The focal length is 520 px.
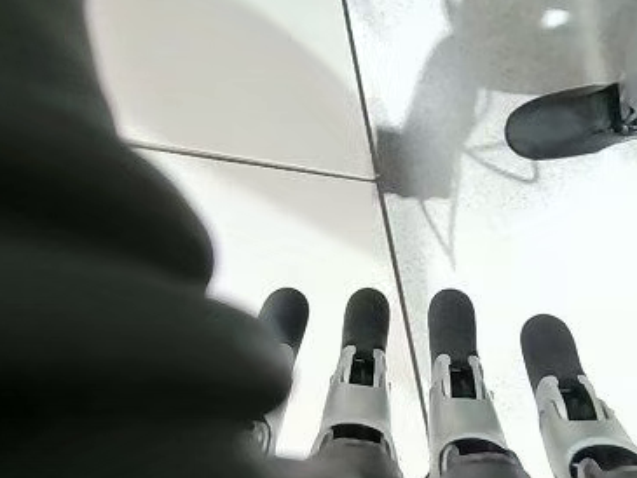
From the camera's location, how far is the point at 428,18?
571 mm

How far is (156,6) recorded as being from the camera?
0.28m

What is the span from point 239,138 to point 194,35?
0.06m

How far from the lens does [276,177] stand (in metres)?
0.35

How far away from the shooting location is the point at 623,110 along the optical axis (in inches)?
17.74

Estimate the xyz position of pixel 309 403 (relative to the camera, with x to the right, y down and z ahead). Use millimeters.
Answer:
(-5, 102, 313)

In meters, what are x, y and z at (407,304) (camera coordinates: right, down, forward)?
(0.103, 0.075, 0.579)

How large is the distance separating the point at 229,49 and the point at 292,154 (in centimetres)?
7.8

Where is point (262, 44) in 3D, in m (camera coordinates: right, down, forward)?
(-0.036, -0.130, 0.371)

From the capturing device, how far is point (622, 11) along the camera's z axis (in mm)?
506

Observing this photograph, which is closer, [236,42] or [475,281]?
[236,42]

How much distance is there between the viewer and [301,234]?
362mm

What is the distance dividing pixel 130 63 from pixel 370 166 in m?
0.30

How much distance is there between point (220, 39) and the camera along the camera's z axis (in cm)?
32.4

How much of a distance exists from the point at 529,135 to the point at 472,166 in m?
0.07

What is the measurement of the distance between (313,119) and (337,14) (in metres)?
0.16

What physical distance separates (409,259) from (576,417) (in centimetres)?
49.6

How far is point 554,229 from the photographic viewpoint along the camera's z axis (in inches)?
20.89

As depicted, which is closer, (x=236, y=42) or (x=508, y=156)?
(x=236, y=42)

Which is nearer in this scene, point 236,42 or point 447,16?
point 236,42

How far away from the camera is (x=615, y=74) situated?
19.93 inches
